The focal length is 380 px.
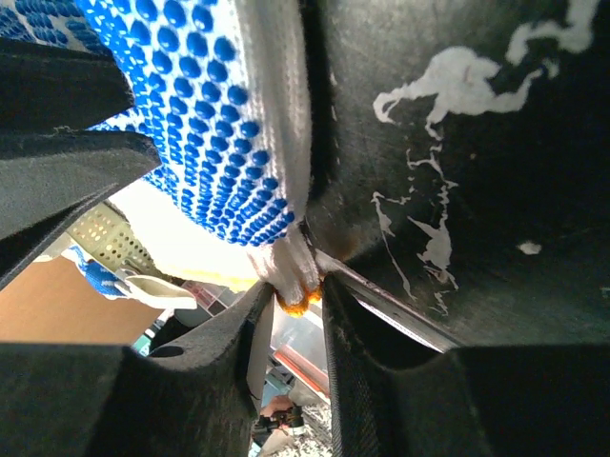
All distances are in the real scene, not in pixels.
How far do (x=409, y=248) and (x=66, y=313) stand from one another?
3.980ft

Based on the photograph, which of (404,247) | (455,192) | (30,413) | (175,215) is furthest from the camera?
(175,215)

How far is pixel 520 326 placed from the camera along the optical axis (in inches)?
3.13

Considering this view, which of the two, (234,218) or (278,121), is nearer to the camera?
(278,121)

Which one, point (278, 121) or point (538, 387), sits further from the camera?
point (278, 121)

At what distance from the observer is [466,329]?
0.099 meters

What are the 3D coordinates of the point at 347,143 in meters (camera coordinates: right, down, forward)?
(0.008, -0.017, 0.071)

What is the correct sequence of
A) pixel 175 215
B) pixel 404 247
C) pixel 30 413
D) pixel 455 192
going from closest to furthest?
pixel 30 413
pixel 455 192
pixel 404 247
pixel 175 215

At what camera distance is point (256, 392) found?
9.7cm

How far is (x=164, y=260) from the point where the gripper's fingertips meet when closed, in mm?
64

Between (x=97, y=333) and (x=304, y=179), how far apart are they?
1327mm

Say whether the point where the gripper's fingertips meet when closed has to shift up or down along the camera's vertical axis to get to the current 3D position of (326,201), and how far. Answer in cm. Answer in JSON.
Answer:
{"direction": "up", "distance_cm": 2.8}

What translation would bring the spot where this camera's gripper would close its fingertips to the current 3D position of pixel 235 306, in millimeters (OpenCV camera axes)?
(-17, 1, -43)

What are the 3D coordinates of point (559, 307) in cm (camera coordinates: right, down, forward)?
(4.5, 1.3, 6.6)

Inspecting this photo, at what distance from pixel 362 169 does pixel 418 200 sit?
0.013 meters

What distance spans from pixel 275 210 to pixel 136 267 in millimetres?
690

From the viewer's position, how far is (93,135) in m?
0.083

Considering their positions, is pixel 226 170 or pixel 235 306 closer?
pixel 226 170

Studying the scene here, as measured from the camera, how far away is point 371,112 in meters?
0.060

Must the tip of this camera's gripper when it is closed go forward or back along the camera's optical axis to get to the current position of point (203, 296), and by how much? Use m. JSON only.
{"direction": "forward", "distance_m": 0.546}

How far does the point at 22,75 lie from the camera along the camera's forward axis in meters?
0.084

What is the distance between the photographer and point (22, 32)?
0.321ft

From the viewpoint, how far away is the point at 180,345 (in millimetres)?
77

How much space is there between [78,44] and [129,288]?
27.10 inches

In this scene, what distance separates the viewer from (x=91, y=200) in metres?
0.098

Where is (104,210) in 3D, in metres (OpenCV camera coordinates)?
(-0.368, -0.040, 0.679)

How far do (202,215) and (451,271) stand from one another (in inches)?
2.51
